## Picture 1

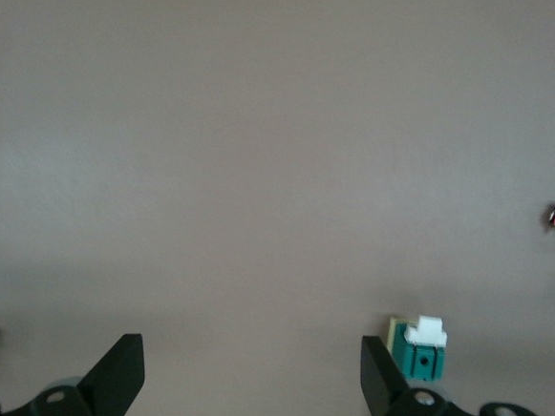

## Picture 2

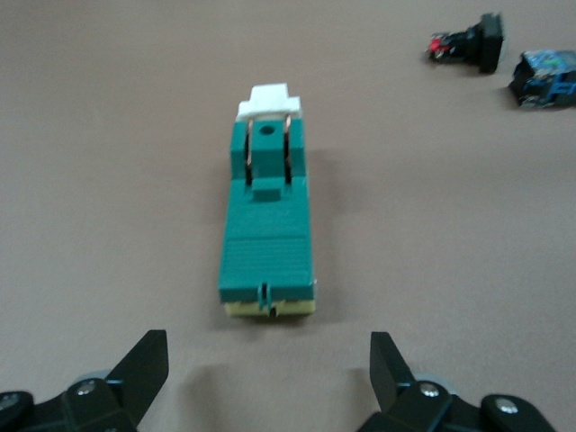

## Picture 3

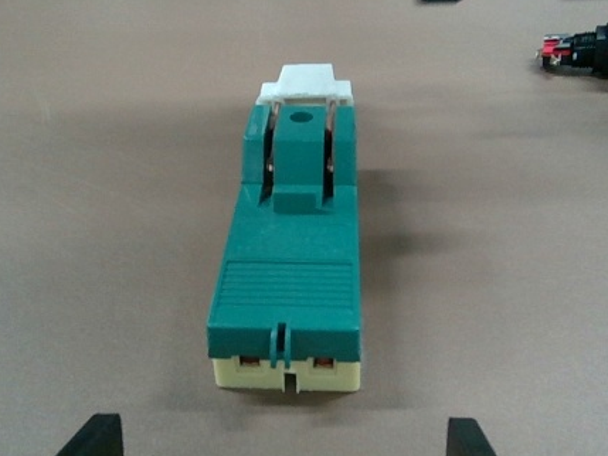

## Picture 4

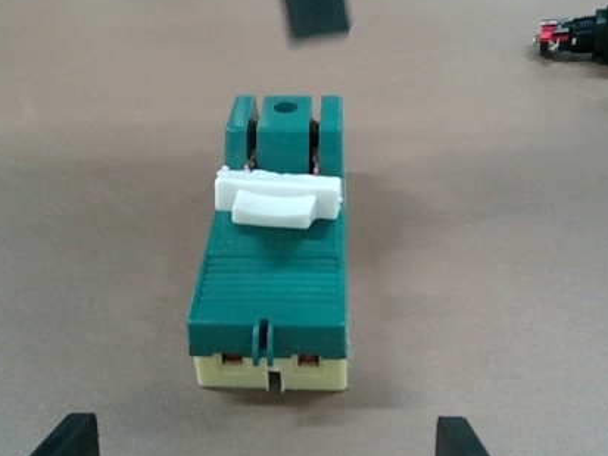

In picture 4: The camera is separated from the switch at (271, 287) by 0.16 metres.
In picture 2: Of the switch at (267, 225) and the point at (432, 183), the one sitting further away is the point at (432, 183).
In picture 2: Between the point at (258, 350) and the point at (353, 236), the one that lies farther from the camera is the point at (353, 236).
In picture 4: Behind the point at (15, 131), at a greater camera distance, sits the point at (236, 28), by 0.11 metres.
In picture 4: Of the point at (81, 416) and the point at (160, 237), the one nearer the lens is the point at (81, 416).
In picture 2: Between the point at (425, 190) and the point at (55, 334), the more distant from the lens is the point at (425, 190).
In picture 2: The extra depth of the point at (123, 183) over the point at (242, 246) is 0.08 metres.
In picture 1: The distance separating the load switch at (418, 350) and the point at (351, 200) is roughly 0.17 metres.
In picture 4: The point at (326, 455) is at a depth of 0.15 metres.
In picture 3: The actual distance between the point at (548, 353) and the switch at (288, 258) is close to 0.09 metres.
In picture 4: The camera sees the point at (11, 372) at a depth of 0.18 metres.
